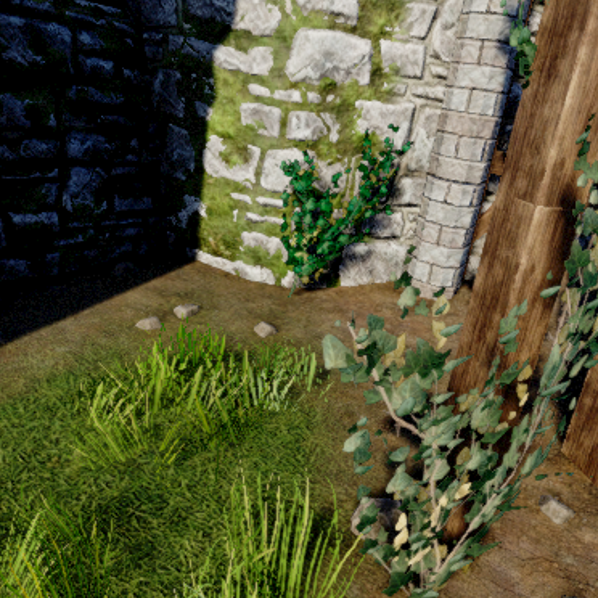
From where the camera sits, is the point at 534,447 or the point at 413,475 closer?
the point at 413,475

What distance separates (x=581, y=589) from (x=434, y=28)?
5.07 meters

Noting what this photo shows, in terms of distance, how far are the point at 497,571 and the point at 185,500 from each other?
1.81m

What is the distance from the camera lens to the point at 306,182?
541 centimetres

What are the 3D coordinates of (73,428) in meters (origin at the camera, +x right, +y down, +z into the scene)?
(-1.53, 0.85, 3.62)

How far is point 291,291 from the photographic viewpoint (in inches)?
237

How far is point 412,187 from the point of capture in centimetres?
607

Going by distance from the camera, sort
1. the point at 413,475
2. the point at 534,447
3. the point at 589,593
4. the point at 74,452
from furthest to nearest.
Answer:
the point at 534,447 > the point at 413,475 > the point at 74,452 > the point at 589,593

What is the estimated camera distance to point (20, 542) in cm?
282

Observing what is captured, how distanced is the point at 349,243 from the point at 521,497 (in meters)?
3.13

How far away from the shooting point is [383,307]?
19.5ft

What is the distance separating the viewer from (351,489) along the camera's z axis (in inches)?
137

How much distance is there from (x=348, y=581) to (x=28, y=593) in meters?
1.55

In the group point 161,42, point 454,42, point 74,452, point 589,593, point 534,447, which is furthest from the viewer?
point 161,42

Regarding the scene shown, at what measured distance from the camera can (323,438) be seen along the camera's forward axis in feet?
12.8

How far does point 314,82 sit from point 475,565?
4491 mm

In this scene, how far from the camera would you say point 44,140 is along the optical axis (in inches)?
212

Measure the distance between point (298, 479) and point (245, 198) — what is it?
3530 mm

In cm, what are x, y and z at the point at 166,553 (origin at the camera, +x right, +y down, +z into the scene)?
(-70, 132, 289)

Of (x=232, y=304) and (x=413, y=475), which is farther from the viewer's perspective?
(x=232, y=304)

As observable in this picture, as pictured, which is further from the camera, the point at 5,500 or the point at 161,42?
the point at 161,42

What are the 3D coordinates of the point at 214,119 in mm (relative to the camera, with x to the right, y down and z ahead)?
(-1008, -2167, 5935)

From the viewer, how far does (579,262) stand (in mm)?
2185
